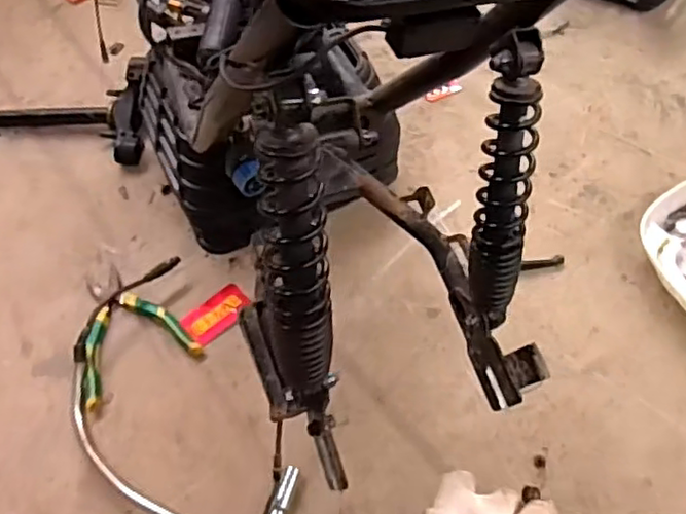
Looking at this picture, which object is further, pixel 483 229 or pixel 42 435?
pixel 42 435

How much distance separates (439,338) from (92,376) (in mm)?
438

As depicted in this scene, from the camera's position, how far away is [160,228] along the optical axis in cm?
102.4

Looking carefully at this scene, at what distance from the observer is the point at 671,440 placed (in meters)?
0.806

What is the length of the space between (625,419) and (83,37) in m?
1.161

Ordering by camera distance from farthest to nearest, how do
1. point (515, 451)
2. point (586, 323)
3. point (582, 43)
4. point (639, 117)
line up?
point (582, 43) > point (639, 117) > point (586, 323) > point (515, 451)

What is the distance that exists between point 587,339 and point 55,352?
2.324 ft

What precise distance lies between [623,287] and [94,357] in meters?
0.722

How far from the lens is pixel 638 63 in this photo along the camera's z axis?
1199mm

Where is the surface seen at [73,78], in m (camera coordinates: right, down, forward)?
(-0.481, -0.328, 1.228)

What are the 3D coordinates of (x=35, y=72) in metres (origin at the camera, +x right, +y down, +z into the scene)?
(-0.552, -0.341, 1.242)

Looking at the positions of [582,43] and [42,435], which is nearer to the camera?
[42,435]

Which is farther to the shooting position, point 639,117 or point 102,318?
point 639,117

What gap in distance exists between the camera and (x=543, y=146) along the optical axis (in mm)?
1074

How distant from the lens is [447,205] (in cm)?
99.9

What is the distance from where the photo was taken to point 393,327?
0.899 m

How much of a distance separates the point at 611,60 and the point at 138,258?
3.065 feet

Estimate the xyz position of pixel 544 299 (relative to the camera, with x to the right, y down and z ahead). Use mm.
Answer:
(293, 61, 925)

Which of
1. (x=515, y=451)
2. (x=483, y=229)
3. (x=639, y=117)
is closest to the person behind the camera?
(x=483, y=229)

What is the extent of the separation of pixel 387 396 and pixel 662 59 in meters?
0.883

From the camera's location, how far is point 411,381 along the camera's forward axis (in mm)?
855

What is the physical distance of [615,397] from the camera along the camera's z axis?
2.730 feet

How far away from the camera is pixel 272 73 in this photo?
407mm
